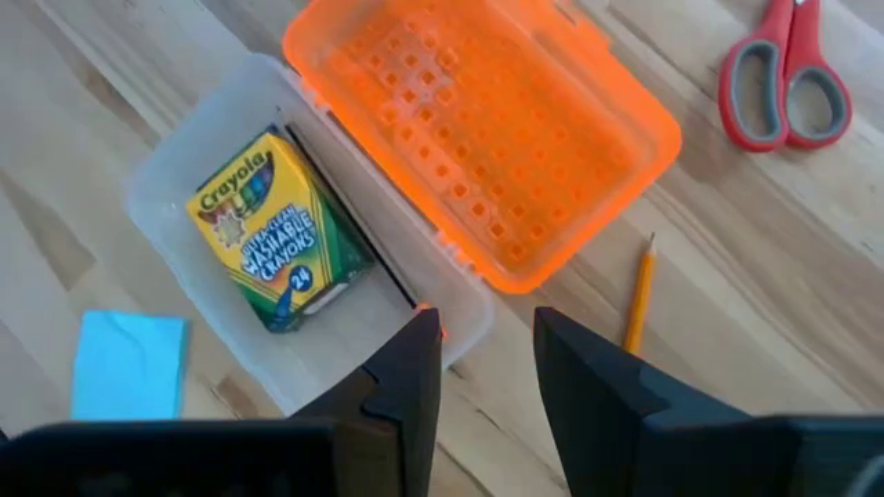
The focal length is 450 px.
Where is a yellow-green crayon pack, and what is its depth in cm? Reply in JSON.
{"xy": [278, 229], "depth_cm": 26.0}
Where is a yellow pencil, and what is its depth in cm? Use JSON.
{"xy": [645, 271], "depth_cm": 26.3}
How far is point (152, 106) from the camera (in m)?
0.312
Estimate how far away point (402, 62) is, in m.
0.288
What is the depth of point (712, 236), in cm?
26.3
